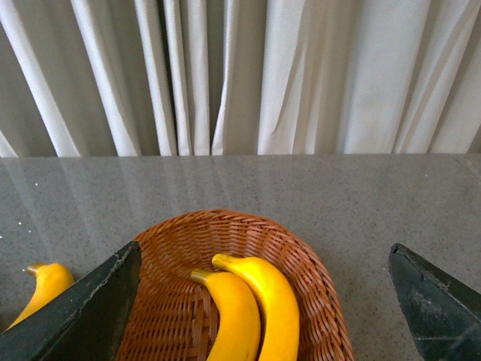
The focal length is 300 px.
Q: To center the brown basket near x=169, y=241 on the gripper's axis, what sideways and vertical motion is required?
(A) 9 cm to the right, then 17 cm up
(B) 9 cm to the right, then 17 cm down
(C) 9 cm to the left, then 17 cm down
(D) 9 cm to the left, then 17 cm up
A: (C)
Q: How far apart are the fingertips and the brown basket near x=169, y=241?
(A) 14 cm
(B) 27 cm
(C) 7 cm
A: (B)
